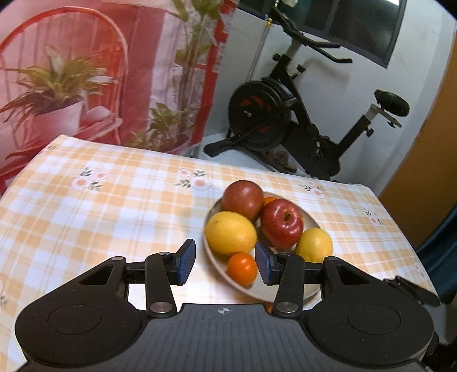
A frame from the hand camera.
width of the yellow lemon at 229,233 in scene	6.1 centimetres
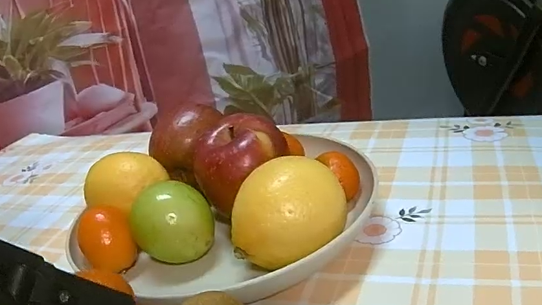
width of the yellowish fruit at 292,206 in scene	6.0 centimetres
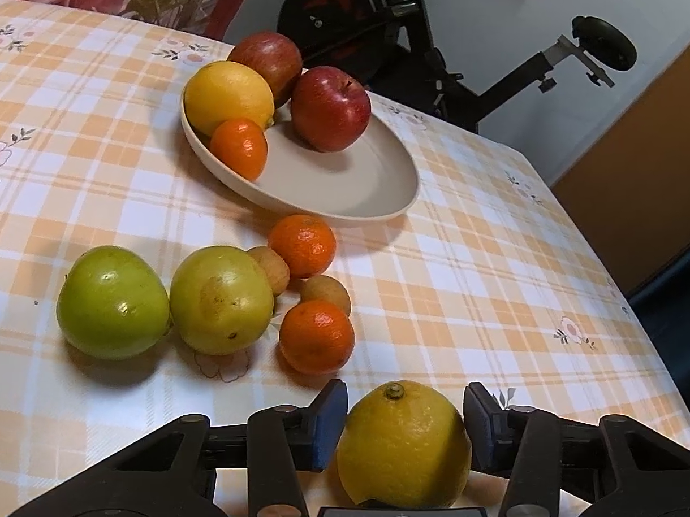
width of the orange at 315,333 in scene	3.5 centimetres
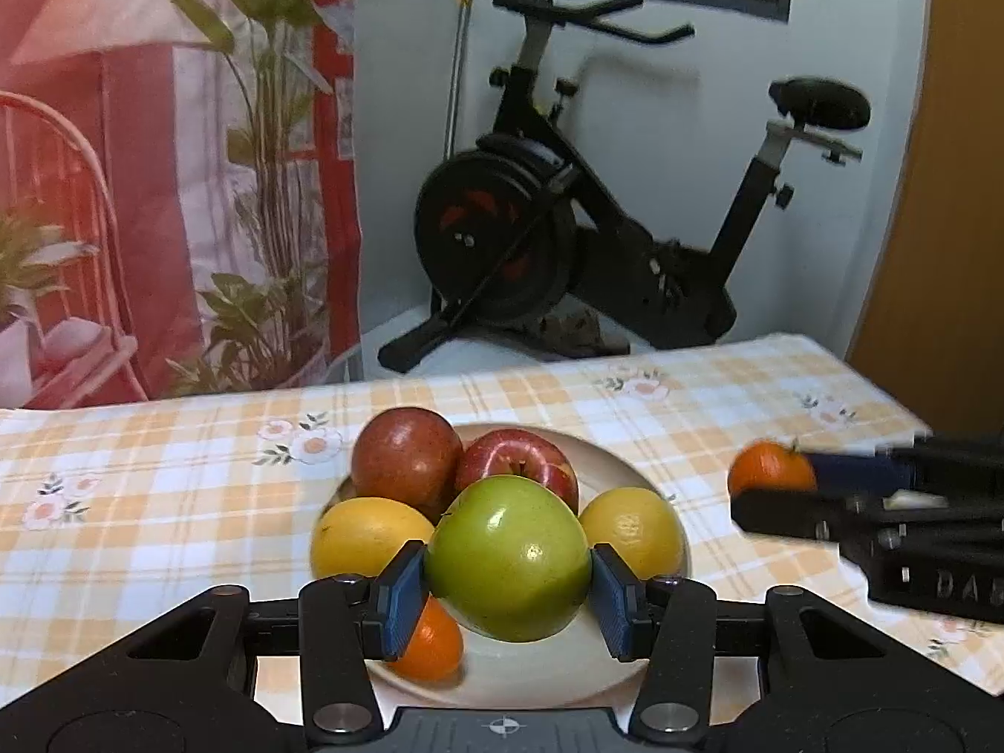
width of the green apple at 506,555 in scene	4.1 centimetres
